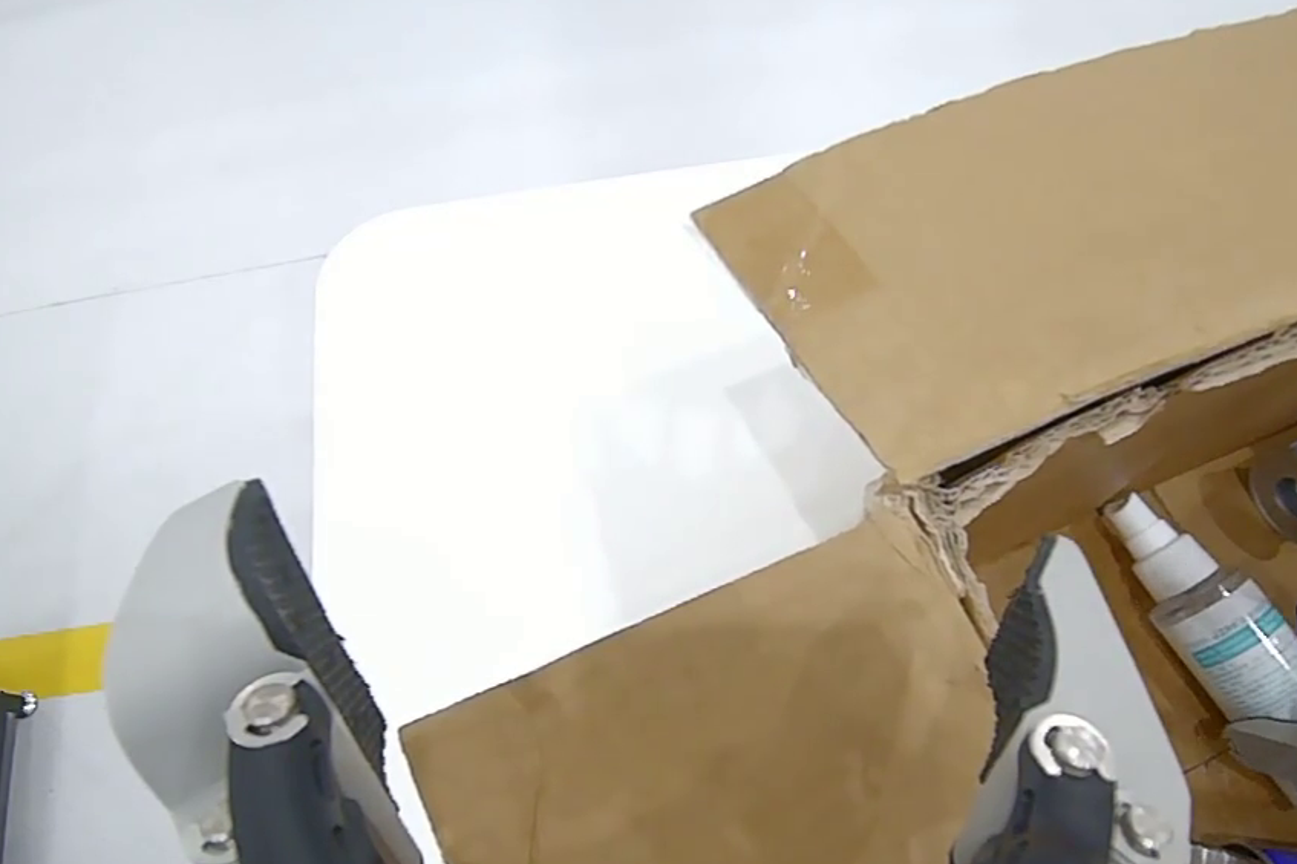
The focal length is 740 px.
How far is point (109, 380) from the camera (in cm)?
117.7
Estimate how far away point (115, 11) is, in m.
1.500
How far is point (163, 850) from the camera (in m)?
0.915
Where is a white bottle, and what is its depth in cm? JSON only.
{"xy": [1236, 642], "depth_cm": 27.3}
